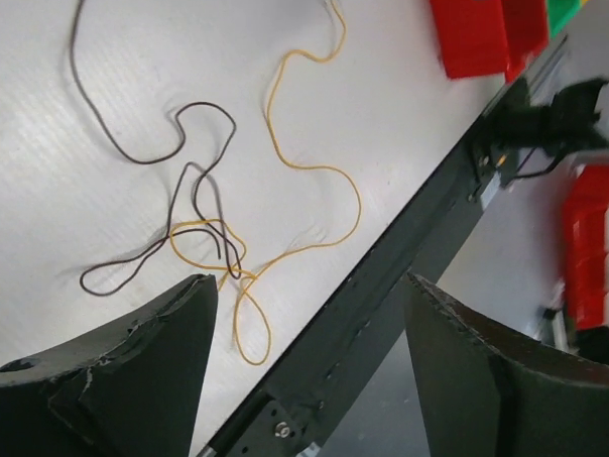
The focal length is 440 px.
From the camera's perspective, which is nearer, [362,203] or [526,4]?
[362,203]

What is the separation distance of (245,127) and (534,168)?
0.566m

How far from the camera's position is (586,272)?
91.9cm

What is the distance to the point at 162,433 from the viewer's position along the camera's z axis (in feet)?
0.324

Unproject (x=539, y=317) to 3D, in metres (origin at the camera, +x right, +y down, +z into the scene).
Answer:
(0.485, 0.183, 0.884)

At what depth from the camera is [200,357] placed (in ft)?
0.423

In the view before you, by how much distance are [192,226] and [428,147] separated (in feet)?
1.032

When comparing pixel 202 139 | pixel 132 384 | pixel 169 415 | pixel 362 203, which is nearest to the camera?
pixel 132 384

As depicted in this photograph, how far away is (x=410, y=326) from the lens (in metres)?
0.137

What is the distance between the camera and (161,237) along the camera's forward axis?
1.029 ft

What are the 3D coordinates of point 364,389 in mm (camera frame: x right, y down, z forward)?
(70, 187, 505)

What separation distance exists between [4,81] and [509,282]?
74.8 centimetres

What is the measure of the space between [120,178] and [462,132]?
0.439 meters

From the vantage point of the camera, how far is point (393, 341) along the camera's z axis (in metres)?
0.532

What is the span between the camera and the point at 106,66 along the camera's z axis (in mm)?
273

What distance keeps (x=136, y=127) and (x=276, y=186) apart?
12.5cm

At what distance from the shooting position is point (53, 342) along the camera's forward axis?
27.6 centimetres

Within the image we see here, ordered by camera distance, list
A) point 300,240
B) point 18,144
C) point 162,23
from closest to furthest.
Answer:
1. point 18,144
2. point 162,23
3. point 300,240

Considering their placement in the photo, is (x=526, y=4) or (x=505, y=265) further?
(x=505, y=265)

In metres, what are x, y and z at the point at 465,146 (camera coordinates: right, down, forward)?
(0.215, -0.109, 0.579)

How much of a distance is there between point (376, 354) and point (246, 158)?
29.0cm

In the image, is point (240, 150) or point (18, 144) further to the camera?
point (240, 150)

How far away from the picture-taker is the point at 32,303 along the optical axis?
0.265 meters
